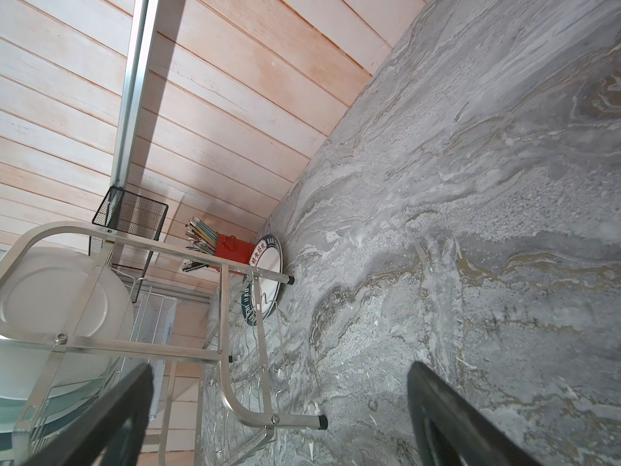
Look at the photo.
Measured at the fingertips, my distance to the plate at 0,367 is 31.9cm.
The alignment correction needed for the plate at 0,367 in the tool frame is 26.6cm to the left and 13.8cm down.
